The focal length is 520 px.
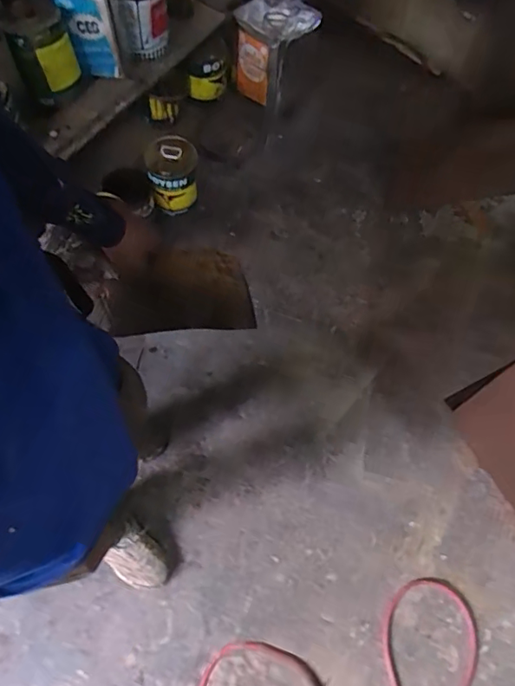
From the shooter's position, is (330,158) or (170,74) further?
(330,158)

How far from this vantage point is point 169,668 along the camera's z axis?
124.8cm

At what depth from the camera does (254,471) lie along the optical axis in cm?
146.0

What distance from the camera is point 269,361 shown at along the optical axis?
1600 millimetres

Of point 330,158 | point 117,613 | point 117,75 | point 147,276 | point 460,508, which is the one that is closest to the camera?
point 147,276

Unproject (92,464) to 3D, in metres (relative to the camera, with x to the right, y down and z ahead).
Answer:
(-0.171, 0.126, 0.540)

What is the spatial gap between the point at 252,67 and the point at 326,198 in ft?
1.855

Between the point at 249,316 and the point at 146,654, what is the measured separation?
0.924m

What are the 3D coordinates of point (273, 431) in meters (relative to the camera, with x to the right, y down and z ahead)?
(0.047, 0.259, 1.519)

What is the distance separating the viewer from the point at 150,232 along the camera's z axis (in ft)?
2.579

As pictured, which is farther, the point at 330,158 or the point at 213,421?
the point at 330,158

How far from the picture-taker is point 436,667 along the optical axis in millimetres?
1277

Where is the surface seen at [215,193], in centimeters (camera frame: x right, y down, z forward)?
(-15.0, -53.2, 185.7)

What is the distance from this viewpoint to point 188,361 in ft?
5.235

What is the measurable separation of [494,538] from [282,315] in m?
0.878

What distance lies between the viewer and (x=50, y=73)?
57.10 inches

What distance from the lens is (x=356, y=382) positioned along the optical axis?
158.8 centimetres

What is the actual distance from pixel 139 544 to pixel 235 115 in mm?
1719

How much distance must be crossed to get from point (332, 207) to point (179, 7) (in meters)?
0.870

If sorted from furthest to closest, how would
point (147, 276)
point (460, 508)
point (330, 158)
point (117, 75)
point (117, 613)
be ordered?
point (330, 158) > point (117, 75) > point (460, 508) > point (117, 613) > point (147, 276)

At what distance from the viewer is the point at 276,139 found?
199.2 centimetres

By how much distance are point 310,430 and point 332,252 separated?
0.624m

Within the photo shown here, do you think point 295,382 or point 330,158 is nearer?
point 295,382
